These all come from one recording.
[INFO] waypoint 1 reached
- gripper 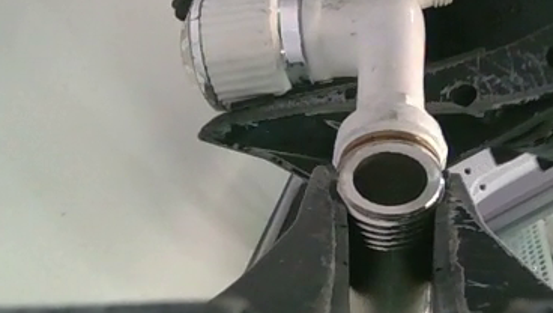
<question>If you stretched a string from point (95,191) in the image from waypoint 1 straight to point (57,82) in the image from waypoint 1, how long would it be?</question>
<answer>About 9.1 cm apart.</answer>
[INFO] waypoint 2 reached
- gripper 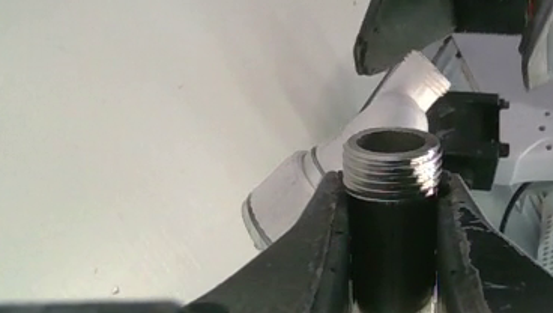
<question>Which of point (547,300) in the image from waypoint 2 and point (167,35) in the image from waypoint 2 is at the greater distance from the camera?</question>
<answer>Point (167,35) in the image from waypoint 2, it's more distant.</answer>
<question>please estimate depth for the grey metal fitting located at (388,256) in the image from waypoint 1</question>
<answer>I'd say 12.2 cm.</answer>
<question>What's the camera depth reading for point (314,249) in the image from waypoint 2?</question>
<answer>Its depth is about 9.9 cm.</answer>
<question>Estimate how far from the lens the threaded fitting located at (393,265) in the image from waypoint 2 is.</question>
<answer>It's 9.1 cm away.</answer>
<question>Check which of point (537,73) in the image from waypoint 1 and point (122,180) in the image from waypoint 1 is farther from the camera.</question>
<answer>That's point (122,180) in the image from waypoint 1.</answer>
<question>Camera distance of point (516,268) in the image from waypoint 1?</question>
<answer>Estimated at 8.6 cm.</answer>
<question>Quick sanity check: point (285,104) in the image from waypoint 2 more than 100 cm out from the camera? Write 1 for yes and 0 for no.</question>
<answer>0</answer>
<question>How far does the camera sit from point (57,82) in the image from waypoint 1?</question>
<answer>51.9 cm, roughly.</answer>
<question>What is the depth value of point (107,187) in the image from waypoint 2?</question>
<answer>Close to 44.3 cm.</answer>
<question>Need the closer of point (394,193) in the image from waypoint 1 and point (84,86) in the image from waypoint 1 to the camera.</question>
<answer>That's point (394,193) in the image from waypoint 1.</answer>
